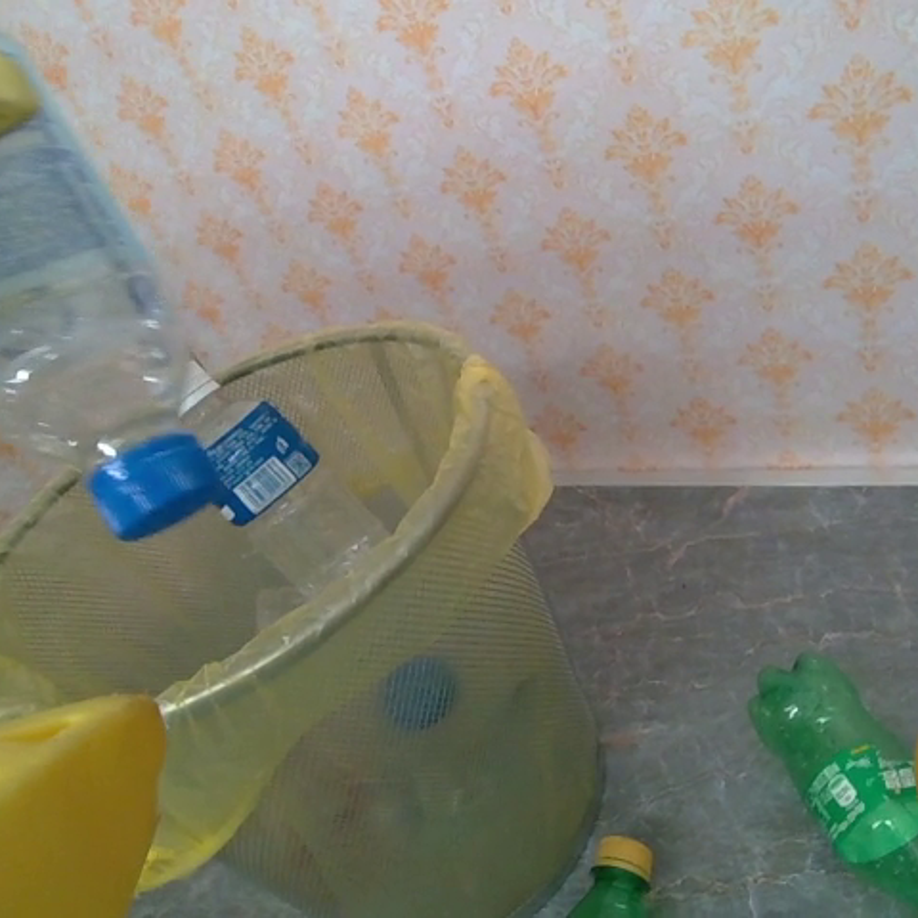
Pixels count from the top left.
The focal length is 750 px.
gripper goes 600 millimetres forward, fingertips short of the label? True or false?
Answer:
false
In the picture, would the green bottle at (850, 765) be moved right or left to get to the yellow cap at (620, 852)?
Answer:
left
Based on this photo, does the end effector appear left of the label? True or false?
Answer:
false
